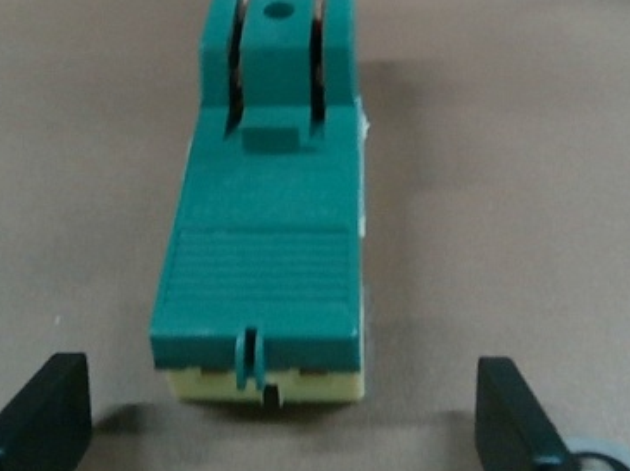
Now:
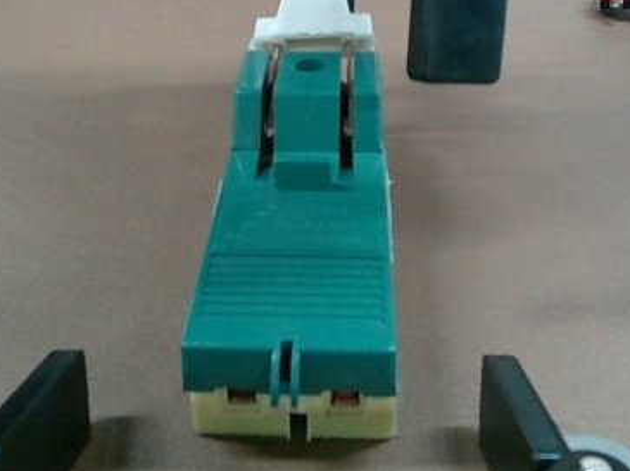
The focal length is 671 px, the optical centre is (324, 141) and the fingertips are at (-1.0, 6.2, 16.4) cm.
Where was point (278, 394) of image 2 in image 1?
[244, 378]
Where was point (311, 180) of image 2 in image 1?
[279, 143]
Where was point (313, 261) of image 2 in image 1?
[279, 236]
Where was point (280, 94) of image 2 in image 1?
[247, 46]
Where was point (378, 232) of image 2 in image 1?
[346, 201]
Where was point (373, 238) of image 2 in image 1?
[341, 209]
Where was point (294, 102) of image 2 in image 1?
[262, 55]
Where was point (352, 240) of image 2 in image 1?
[320, 212]
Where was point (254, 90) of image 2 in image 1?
[220, 43]
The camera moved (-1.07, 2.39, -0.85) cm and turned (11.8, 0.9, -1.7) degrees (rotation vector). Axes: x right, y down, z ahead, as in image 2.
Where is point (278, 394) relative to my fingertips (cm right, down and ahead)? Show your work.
Same point in image 1: (244, 378)
Lens distortion: small
Without the rotation = (244, 378) rotated by (-11.8, -0.9, 1.7) degrees = (215, 546)
Shift in y = 546 - 394 = 152 px
Pixels from centre = 546 - 141 = 405 px
Depth = (focal length · move down - pixels from centre · move ahead) / shift = (671 · 2.39 - 405 · (-0.85)) / 152 = (1603.69 - (-344.25)) / 152 = 1947.94 / 152 = 12.8 cm
Right of the camera = (x - centre x) · depth / focal length = (278 - 324) · 12.8 / 671 = -0.9 cm
Down from the camera = (y - centre y) · depth / focal length = (394 - 141) · 12.8 / 671 = 4.8 cm
Offset = (right, down, depth) - fingertips = (-0.9, 4.8, 12.8) - (-1.0, 6.2, 16.4) = (0.1, -1.4, -3.6) cm
Would closing now pinch that exact spot? maybe
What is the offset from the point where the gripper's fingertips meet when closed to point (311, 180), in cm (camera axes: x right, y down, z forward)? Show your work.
Same point in image 1: (279, 143)
Lens distortion: small
Without the rotation = (279, 143) rotated by (-11.8, -0.9, 1.7) degrees = (265, 282)
Shift in y = 282 - 180 = 102 px
Pixels from centre = 282 - 141 = 141 px
Depth = (focal length · move down - pixels from centre · move ahead) / shift = (671 · 2.39 - 141 · (-0.85)) / 102 = (1603.69 - (-119.85)) / 102 = 1723.54 / 102 = 16.9 cm
Right of the camera = (x - centre x) · depth / focal length = (311 - 324) · 16.9 / 671 = -0.3 cm
Down from the camera = (y - centre y) · depth / focal length = (180 - 141) · 16.9 / 671 = 1.0 cm
Offset = (right, down, depth) - fingertips = (-0.3, 1.0, 16.9) - (-1.0, 6.2, 16.4) = (0.7, -5.2, 0.5) cm
Would closing now pinch that exact spot? no
